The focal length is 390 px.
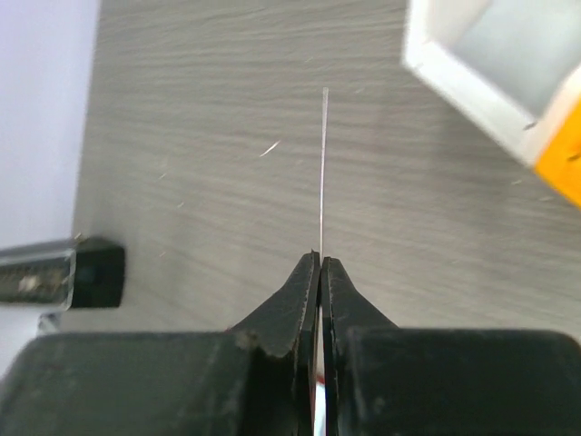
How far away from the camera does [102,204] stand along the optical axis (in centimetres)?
63.0

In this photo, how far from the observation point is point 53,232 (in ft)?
2.48

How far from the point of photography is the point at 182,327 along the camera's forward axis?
49.5cm

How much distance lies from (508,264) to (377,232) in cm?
10.5

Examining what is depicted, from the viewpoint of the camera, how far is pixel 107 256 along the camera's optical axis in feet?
1.87

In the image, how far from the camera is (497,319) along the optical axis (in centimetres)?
26.3

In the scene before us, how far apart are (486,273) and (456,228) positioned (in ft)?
0.13

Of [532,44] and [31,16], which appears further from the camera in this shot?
[31,16]

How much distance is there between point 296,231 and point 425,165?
0.14 m

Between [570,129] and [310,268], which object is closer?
[310,268]

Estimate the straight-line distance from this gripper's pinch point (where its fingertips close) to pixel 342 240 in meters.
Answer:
0.20

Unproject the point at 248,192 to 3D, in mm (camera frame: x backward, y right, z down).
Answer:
(-427, -44, -28)

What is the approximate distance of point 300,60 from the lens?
0.39 metres

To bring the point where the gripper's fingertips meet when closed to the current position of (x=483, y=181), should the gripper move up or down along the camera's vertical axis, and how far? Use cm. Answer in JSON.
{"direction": "up", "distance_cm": 4.4}

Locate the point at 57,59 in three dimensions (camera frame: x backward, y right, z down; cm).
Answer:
(-69.1, -38.7, -26.5)

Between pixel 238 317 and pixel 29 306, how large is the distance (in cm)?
29.0

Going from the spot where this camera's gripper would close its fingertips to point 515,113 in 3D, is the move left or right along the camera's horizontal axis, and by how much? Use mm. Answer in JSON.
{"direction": "right", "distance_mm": 123}

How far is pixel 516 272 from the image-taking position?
10.11 inches

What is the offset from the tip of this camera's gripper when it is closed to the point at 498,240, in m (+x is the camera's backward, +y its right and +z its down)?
(-0.116, 0.136, -0.002)

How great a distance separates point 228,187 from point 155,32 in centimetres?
26.8

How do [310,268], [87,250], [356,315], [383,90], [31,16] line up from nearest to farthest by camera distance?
[356,315] < [310,268] < [383,90] < [87,250] < [31,16]

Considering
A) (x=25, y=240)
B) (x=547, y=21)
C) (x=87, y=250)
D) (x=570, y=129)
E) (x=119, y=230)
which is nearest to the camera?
(x=570, y=129)

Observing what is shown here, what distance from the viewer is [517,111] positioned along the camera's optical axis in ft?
0.72

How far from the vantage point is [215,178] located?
46.2cm

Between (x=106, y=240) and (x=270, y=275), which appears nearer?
(x=270, y=275)

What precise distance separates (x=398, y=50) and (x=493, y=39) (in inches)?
2.97

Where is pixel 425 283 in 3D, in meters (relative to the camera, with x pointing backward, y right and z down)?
(-0.298, 0.106, 0.052)
